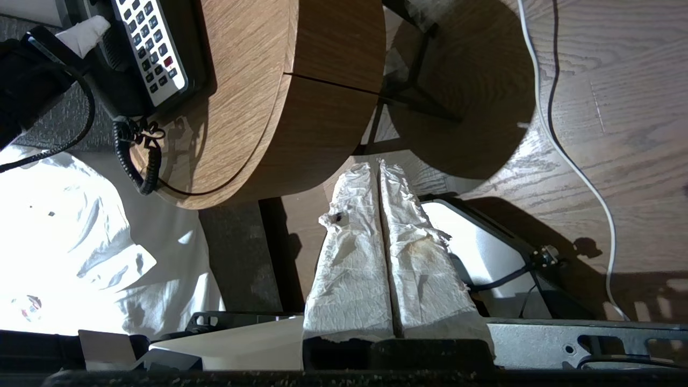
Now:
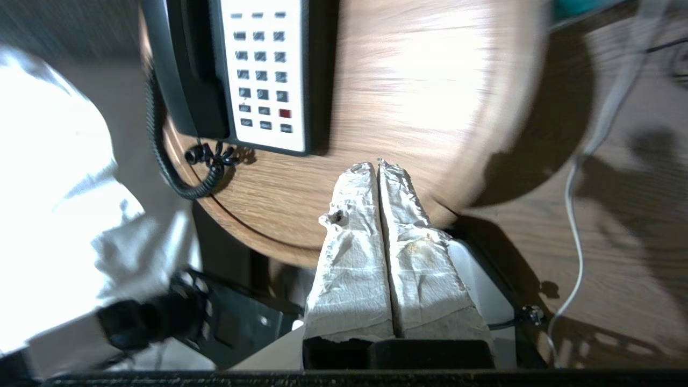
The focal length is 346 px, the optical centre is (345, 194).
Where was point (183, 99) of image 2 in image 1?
[104, 84]
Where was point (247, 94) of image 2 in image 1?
[148, 66]
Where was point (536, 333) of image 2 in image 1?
[598, 306]
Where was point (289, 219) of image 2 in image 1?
[208, 162]
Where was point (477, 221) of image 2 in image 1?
[480, 199]
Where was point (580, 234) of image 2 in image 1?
[585, 172]
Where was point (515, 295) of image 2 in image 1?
[519, 240]
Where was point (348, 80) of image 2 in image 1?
[210, 25]
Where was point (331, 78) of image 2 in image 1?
[200, 30]
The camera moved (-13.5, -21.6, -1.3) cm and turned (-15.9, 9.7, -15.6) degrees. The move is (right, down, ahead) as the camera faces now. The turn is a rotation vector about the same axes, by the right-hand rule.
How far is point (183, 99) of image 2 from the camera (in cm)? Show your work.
In image 1: (104, 84)
Lens distortion: small
Without the rotation = (104, 84) rotated by (15.9, -9.7, 15.6) degrees = (14, -164)
Parallax in y = -164 - 99 = -263 px
Pixels from centre = -164 - 194 = -358 px
Depth = (focal length * move down - pixels from centre * move ahead) / parallax = (346 * (-21.6) - (-358) * (-1.3)) / (-263) = (-7473.6 - 465.4) / (-263) = -7939 / (-263) = 30.2 cm
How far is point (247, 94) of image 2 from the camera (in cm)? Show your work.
In image 1: (148, 66)
Lens distortion: small
Without the rotation = (148, 66) rotated by (15.9, -9.7, 15.6) degrees = (83, -166)
Parallax in y = -166 - 94 = -260 px
Pixels from centre = -166 - 194 = -360 px
Depth = (focal length * move down - pixels from centre * move ahead) / parallax = (346 * (-21.6) - (-360) * (-1.3)) / (-260) = (-7473.6 - 468) / (-260) = -7941.6 / (-260) = 30.5 cm
